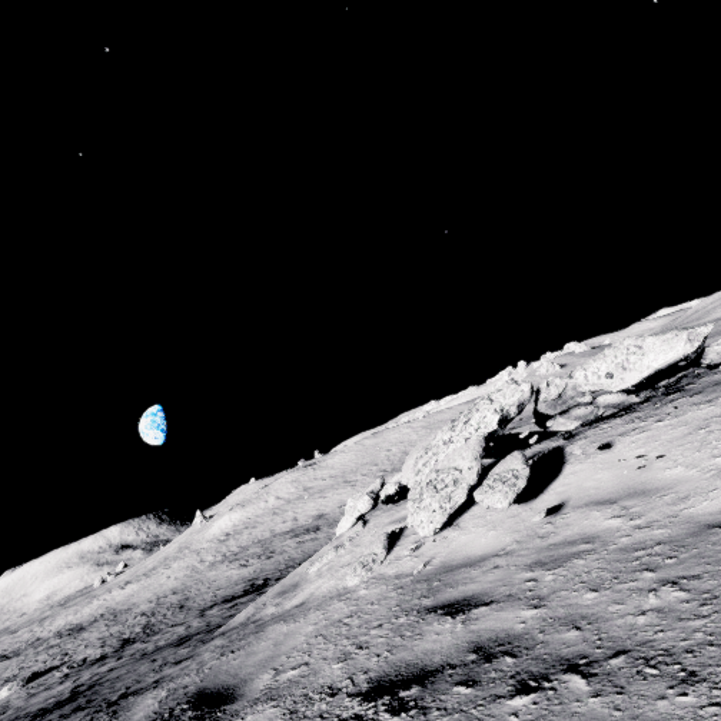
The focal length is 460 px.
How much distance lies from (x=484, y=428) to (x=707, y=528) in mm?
3893

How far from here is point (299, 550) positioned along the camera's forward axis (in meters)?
37.3

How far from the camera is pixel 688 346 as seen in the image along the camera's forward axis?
6.12 m

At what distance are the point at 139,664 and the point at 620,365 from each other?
40.4 ft

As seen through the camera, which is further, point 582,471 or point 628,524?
point 582,471

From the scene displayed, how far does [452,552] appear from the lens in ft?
16.7

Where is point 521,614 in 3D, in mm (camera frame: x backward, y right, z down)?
(-2901, 1034, 1661)

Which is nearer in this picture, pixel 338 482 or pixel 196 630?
pixel 196 630

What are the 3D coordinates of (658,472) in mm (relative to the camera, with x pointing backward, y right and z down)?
(-4417, 2820, 1100)

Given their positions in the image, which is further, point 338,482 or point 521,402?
point 338,482

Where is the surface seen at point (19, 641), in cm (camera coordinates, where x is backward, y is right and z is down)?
(-5999, -4836, 4010)

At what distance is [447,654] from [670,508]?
88.4 inches

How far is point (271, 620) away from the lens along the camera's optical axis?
658 centimetres

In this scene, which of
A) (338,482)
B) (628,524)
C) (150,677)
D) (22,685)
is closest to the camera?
(628,524)

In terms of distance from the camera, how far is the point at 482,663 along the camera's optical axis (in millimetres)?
2465

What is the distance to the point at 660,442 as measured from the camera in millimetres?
5115

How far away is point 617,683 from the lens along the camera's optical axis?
6.16 ft

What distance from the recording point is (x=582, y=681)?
1970 mm

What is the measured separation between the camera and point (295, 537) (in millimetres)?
46018

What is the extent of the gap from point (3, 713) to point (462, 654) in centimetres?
2468

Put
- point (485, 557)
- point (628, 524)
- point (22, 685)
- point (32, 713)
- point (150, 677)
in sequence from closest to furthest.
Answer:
point (628, 524), point (485, 557), point (150, 677), point (32, 713), point (22, 685)

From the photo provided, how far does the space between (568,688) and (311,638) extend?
3051 millimetres

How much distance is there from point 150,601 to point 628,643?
53.8m
